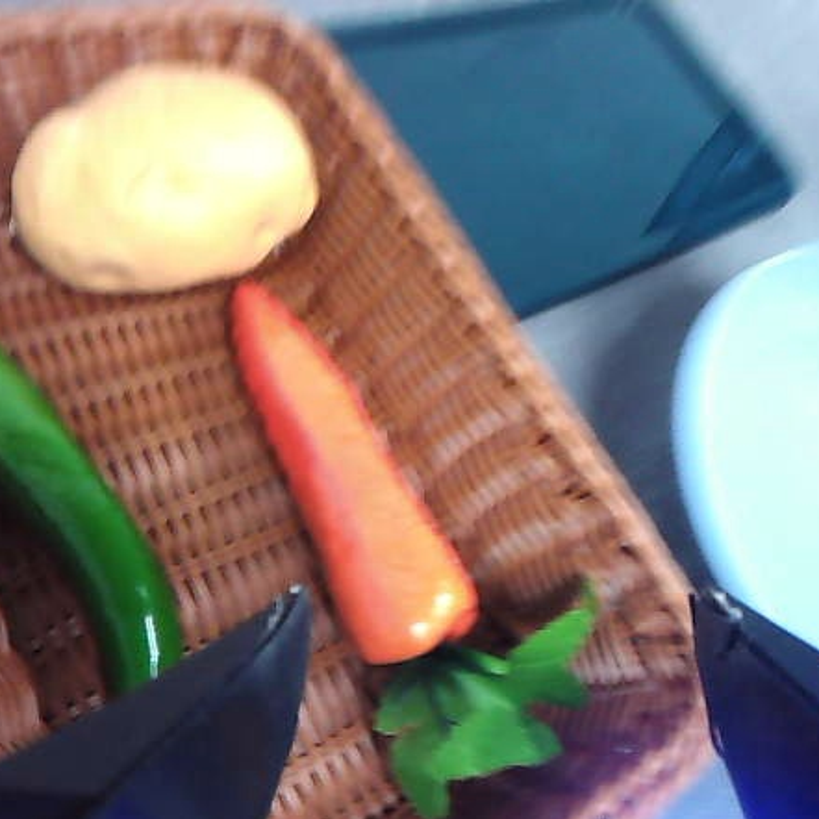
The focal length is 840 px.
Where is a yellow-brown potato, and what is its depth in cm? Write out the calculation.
Position in the image: (163, 176)
Opposite edges: (161, 63), (168, 291)
Size in pixels = sqrt((168 - 161)^2 + (291 - 63)^2) = 228 px
Real size: about 7.0 cm
Depth = focal length * real size / size in pixels = 840 * 7.0 / 228 = 25.8 cm
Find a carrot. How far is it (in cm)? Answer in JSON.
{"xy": [352, 490], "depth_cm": 25.1}
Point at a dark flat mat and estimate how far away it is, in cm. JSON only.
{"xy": [547, 139], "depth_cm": 40.7}
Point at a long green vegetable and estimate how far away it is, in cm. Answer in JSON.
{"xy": [37, 482], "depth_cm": 22.4}
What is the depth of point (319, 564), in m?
0.27
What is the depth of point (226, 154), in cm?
25.6
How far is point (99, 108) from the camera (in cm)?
24.8
